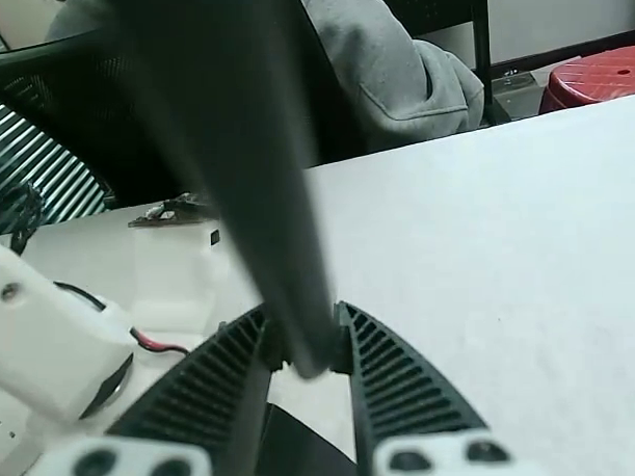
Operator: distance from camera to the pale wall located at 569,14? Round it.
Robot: Somewhere near 139 cm.
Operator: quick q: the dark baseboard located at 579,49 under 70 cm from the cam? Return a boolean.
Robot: False
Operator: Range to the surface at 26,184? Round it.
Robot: Looks like 77 cm.
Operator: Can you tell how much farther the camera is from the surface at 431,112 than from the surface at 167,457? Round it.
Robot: The gap is 49 cm.
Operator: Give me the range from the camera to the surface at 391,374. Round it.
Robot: I'd say 10 cm.
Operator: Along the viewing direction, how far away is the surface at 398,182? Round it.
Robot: 41 cm or so.
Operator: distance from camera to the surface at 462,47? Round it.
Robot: It's 123 cm away.
